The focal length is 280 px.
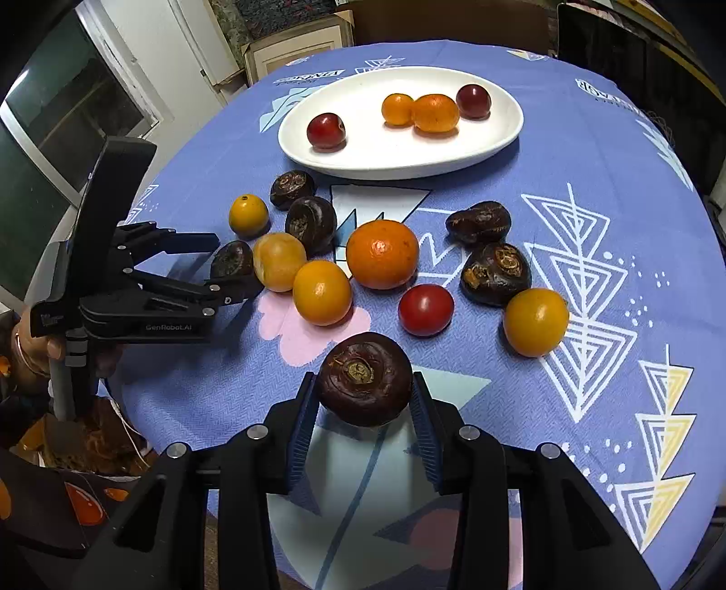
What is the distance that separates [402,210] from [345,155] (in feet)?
0.30

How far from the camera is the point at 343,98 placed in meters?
0.29

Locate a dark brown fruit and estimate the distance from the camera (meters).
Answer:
(364, 379), 0.109 meters

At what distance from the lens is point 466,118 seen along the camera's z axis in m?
0.24

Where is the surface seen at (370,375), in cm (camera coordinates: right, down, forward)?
(0.2, 2.6, 11.0)

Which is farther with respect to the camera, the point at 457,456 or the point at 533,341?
the point at 533,341

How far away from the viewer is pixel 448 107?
19.6 cm

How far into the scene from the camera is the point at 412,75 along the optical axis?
0.900 ft

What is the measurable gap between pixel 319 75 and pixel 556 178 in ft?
1.63

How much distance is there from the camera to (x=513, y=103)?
0.20 m

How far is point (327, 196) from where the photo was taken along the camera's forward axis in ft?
0.76

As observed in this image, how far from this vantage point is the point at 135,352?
0.21m

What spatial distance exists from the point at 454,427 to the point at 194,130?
1586 mm

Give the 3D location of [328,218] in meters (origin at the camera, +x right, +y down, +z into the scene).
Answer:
(-0.025, -0.062, 0.182)

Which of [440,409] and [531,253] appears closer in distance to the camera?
[440,409]

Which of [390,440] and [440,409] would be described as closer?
[440,409]

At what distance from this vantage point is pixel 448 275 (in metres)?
0.17

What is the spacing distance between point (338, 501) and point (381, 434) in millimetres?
46

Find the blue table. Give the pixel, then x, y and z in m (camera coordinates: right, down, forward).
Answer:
(568, 150), at (0.212, -0.166, 0.198)
